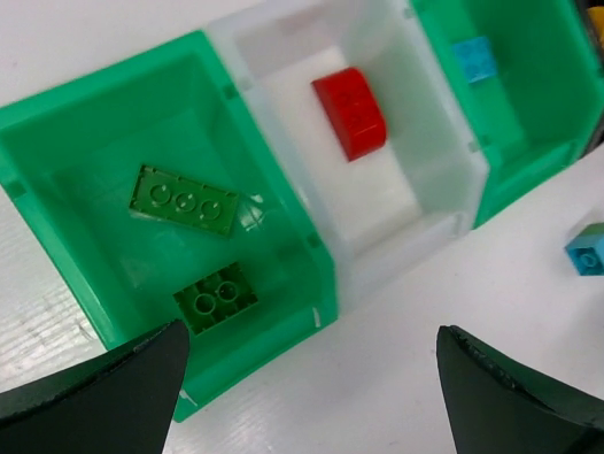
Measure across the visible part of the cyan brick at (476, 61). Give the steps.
Real size ≈ 3.3 cm
Opposite edges: (468, 39), (483, 80)
Size in the image = √((483 − 468)² + (80 − 39)²) = 44 px
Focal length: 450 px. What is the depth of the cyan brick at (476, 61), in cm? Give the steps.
Depth = focal length × real size ÷ size in the image = 450 × 3.3 ÷ 44 = 33.8 cm
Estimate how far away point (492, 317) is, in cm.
37.4
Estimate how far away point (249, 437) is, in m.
0.311
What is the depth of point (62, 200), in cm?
27.1
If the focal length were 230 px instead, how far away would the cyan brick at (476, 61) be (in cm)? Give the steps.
Depth = focal length × real size ÷ size in the image = 230 × 3.3 ÷ 44 = 17.2 cm
